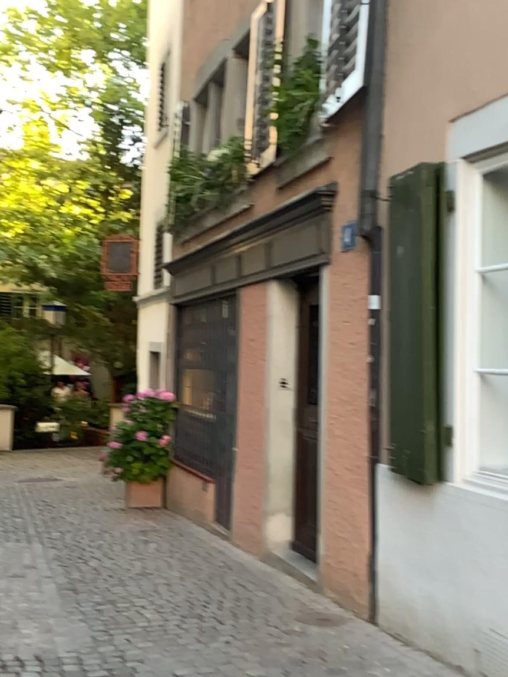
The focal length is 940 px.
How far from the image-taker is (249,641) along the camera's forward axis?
15.2 feet

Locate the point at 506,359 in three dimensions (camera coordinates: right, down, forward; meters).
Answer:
(1.19, 0.10, 4.48)

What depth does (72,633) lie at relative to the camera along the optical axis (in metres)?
4.74

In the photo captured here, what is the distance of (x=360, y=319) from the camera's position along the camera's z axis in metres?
5.00

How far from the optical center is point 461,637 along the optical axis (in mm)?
4183

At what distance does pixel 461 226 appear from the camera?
173 inches

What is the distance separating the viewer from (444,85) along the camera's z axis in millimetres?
4458

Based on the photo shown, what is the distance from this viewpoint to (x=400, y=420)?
15.6 feet

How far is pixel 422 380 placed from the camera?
4.60m

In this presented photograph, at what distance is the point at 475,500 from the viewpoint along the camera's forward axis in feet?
13.7
